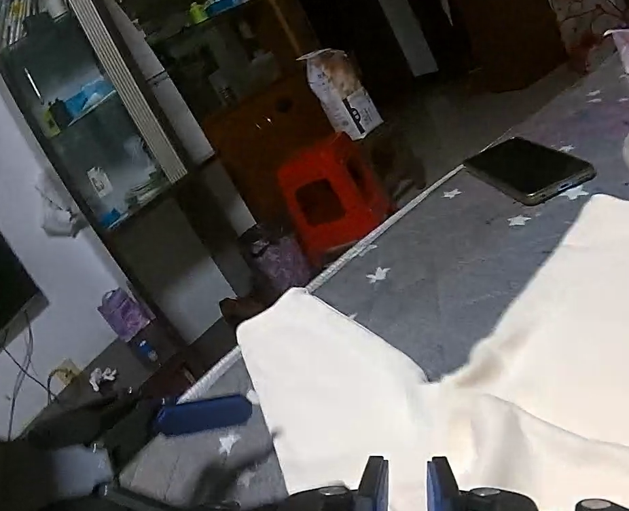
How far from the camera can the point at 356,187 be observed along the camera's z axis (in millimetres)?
2068

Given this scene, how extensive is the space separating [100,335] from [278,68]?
58.80 inches

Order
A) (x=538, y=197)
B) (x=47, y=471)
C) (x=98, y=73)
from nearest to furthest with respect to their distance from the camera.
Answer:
(x=47, y=471)
(x=538, y=197)
(x=98, y=73)

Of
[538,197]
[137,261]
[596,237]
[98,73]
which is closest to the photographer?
[596,237]

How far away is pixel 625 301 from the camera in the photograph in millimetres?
242

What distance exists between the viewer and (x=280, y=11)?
91.66 inches

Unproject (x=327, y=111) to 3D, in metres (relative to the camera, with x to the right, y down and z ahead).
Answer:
(0.044, -0.673, 2.294)

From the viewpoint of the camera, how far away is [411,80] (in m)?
4.922

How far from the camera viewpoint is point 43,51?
4.821 ft

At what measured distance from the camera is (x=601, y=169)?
0.407 metres

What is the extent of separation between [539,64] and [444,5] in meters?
0.926

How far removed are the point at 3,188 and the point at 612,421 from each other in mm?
2044

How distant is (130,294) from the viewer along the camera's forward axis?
5.889 feet

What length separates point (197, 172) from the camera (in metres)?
1.774

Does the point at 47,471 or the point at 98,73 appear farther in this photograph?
the point at 98,73

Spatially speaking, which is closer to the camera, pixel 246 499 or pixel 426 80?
pixel 246 499

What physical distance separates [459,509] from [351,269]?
37.5cm

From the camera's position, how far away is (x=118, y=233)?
1.658 metres

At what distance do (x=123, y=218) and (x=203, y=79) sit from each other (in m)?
0.904

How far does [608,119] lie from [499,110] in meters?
2.979

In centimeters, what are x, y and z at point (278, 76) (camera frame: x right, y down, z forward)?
(-20.2, -88.9, 239.3)

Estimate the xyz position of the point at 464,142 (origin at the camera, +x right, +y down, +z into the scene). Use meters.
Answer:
(0.870, -0.697, 2.887)

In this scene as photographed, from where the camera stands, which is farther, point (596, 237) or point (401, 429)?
point (596, 237)
